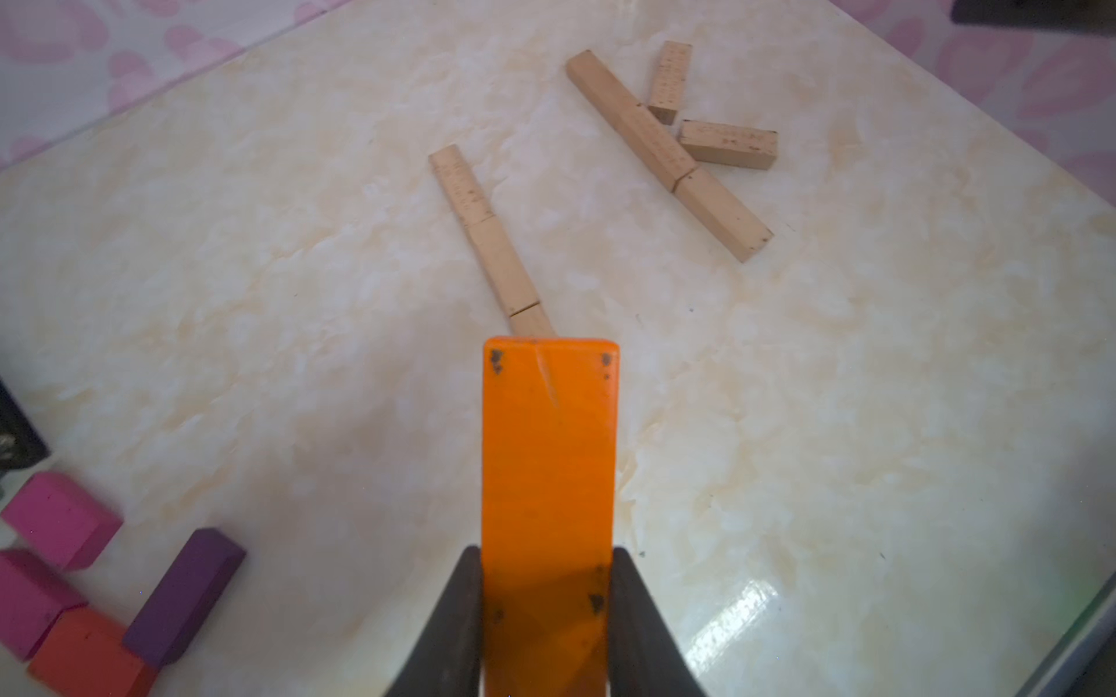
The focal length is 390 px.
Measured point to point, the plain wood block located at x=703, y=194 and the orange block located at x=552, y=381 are 27.1 cm apart.
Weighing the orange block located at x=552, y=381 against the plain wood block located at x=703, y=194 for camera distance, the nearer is the orange block.
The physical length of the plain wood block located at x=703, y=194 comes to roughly 7.6 cm.
